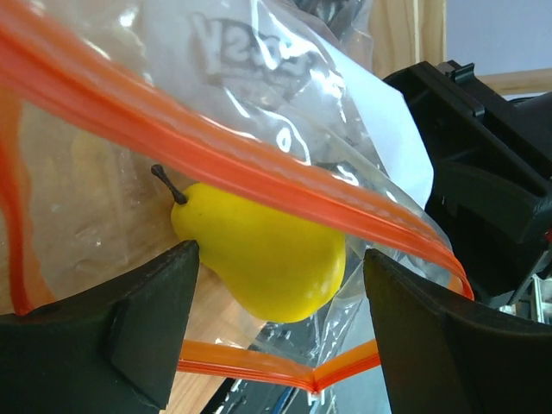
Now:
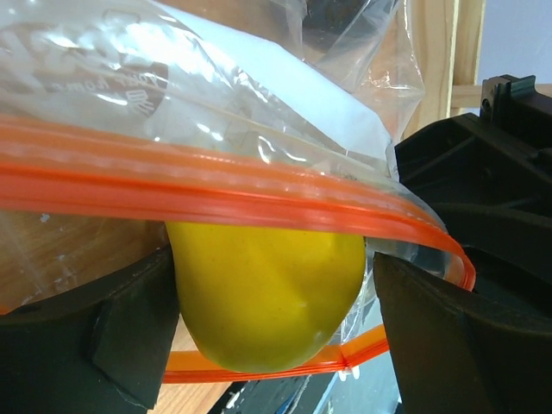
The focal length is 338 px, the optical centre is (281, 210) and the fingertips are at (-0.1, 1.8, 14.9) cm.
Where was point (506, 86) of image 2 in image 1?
[451, 75]
